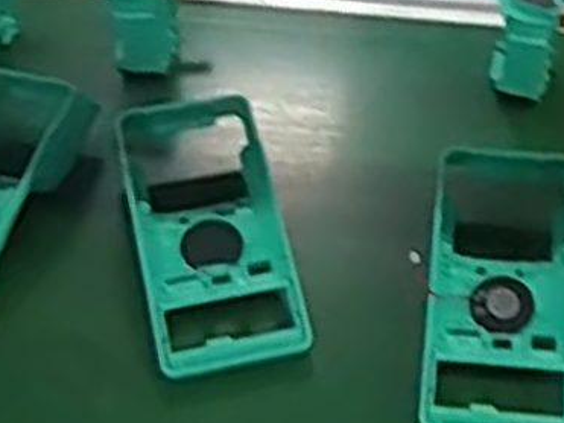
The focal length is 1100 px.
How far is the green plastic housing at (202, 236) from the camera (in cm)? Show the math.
Edge pixels: (181, 101), (235, 372)
True span ≈ 15.7 cm
Span in the image = sqrt((235 - 181)^2 + (372 - 101)^2) = 276 px
Depth = focal length * true span / span in the image = 1100 * 15.7 / 276 = 62.6 cm
